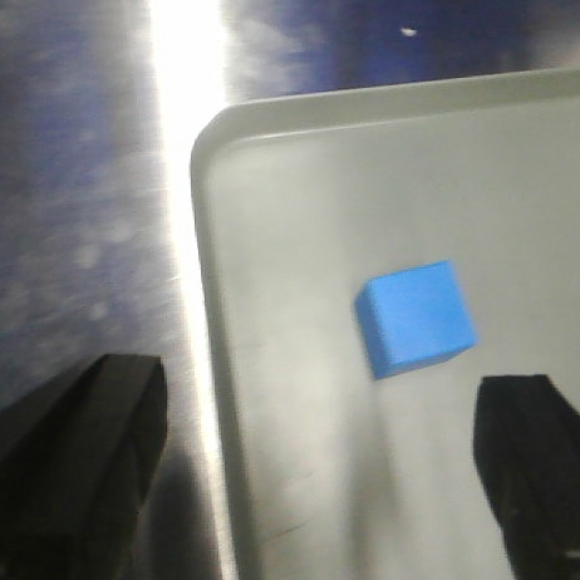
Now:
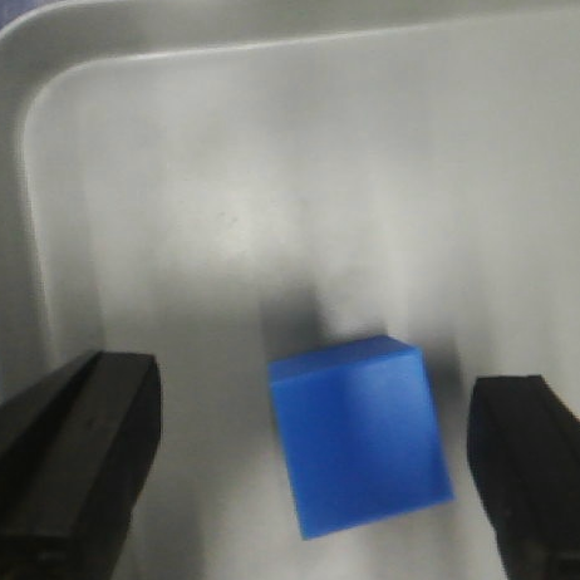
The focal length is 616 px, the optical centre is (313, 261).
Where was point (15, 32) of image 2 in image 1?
[215, 116]
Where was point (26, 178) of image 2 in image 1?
[213, 198]
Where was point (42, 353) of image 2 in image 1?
[224, 294]
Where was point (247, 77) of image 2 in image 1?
[336, 142]
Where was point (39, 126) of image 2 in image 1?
[220, 169]
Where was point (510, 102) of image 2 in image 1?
[490, 155]
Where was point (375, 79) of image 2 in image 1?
[410, 143]
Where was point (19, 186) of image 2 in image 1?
[210, 201]
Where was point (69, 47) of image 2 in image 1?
[239, 127]
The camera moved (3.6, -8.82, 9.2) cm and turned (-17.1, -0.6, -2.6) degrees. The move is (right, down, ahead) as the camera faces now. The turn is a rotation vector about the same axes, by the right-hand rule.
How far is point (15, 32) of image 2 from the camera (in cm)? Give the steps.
In image 1: (215, 116)
Lens distortion: small
Corrected for the turn = (215, 116) rotated by (17.1, 0.6, 2.6) degrees = (222, -104)
Parallax in x = 222 - 15 = 207 px
Pixels from centre = 222 - 313 = -91 px
Depth = (focal length · move right - pixels from centre · move ahead) / parallax = (616 · 3.6 - (-91) · 9.2) / 207 = (2217.6 - (-837.2)) / 207 = 3054.8 / 207 = 14.8 cm
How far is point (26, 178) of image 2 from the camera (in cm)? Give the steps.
In image 1: (213, 198)
Lens distortion: small
Corrected for the turn = (213, 198) rotated by (17.1, 0.6, 2.6) degrees = (219, -4)
Parallax in x = 219 - 26 = 193 px
Pixels from centre = 219 - 313 = -94 px
Depth = (focal length · move right - pixels from centre · move ahead) / parallax = (616 · 3.6 - (-94) · 9.2) / 193 = (2217.6 - (-864.8)) / 193 = 3082.4 / 193 = 16.0 cm
